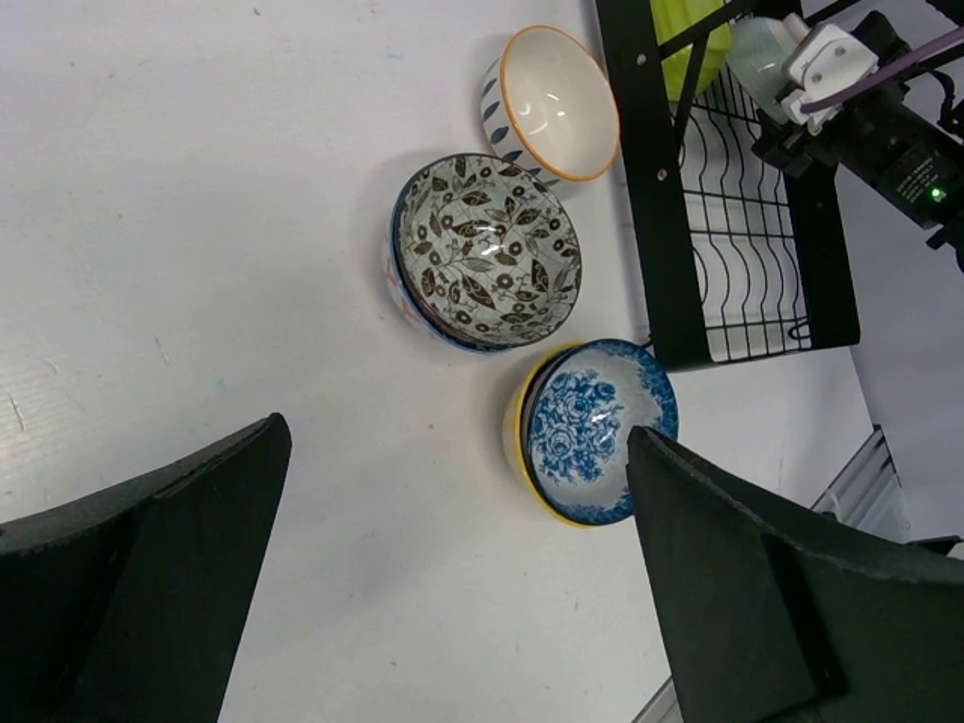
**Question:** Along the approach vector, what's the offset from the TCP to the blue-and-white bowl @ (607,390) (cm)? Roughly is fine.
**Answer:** Roughly 17 cm ahead of the tips.

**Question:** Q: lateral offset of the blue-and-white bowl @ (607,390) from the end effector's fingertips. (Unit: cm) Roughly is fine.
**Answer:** About 9 cm to the right, I think.

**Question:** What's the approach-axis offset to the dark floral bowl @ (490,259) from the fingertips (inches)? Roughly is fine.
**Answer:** Estimated 9 in.

